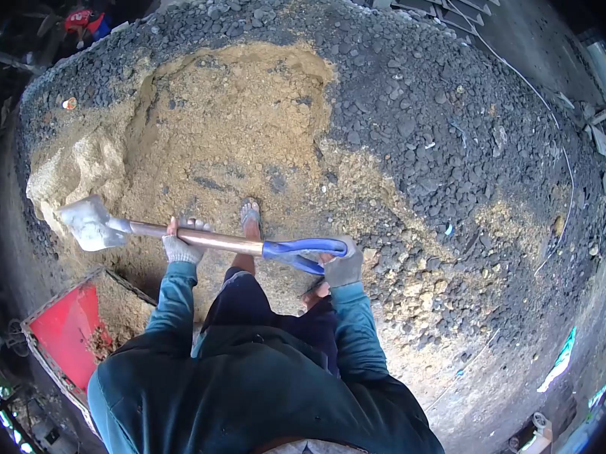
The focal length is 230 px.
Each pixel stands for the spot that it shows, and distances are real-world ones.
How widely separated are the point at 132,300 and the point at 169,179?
70.7 cm

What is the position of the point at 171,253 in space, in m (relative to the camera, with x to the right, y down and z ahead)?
(-0.307, 0.061, 0.483)

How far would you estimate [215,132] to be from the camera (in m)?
1.117

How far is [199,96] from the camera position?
0.954 m

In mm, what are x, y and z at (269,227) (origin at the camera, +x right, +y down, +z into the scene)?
(-181, 3, 1238)

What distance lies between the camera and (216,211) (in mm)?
1232

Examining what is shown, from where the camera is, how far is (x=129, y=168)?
3.137ft

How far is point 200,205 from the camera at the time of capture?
123.5 centimetres

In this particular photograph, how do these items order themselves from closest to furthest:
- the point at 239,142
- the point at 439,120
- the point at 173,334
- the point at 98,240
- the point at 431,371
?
1. the point at 173,334
2. the point at 98,240
3. the point at 439,120
4. the point at 239,142
5. the point at 431,371

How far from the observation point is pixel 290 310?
126.3 cm

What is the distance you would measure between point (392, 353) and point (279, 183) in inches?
49.48

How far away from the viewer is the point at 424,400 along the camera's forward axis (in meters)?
1.381

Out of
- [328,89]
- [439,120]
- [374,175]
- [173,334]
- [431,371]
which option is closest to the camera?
[173,334]

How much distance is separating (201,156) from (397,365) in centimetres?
180.3

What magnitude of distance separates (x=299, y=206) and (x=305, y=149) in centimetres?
29.5

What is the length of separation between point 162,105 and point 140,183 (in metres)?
0.453

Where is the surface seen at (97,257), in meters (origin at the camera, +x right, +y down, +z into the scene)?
(-1.276, 0.186, 1.017)

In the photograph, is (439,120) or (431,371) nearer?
(439,120)

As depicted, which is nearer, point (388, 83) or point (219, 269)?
point (388, 83)

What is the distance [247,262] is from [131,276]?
95.3 cm

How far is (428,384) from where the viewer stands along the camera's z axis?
1.300 meters

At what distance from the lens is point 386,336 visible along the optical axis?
49.77 inches

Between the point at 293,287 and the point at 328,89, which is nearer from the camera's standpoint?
the point at 328,89
